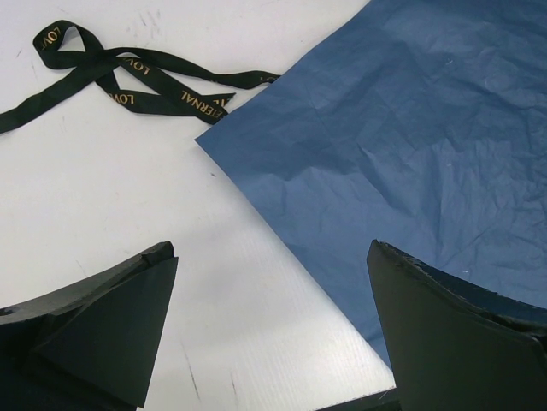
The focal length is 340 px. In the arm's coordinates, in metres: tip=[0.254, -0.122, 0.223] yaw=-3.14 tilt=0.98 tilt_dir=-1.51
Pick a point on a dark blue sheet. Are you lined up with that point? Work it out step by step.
Dark blue sheet: pixel (402, 136)
Going straight down, the gripper lands at: (289, 246)
Gap right in the image: about 0.121 m
Gap up in the image: about 0.117 m
Image right, in the arm's axes = (cos(yaw), sin(yaw)) = (cos(-3.14), sin(-3.14)) = (-1.000, -0.002)
Image up, in the arm's axes = (-sin(yaw), cos(yaw)) = (0.002, -1.000)
Move = gap right * image right + gap up * image up = 0.121 * (-1.000, -0.002) + 0.117 * (0.002, -1.000) = (-0.121, -0.117) m
New position = tip + move = (0.254, -0.122) + (-0.121, -0.117) = (0.133, -0.239) m
Length of the move = sqrt((-0.121)^2 + (-0.117)^2) = 0.168 m
Lined up (within 0.02 m)? 0.168 >= 0.02, so no
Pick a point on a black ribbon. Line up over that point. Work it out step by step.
Black ribbon: pixel (94, 64)
Going straight down, the gripper lands at: (289, 246)
Gap right in the image: about -0.228 m
Gap up in the image: about 0.209 m
Image right, in the arm's axes = (cos(yaw), sin(yaw)) = (cos(-3.14), sin(-3.14)) = (-1.000, -0.002)
Image up, in the arm's axes = (-sin(yaw), cos(yaw)) = (0.002, -1.000)
Move = gap right * image right + gap up * image up = -0.228 * (-1.000, -0.002) + 0.209 * (0.002, -1.000) = (0.228, -0.209) m
New position = tip + move = (0.254, -0.122) + (0.228, -0.209) = (0.482, -0.331) m
Length of the move = sqrt(0.228^2 + (-0.209)^2) = 0.309 m
Already lined up (within 0.02 m)? 0.309 >= 0.02, so no
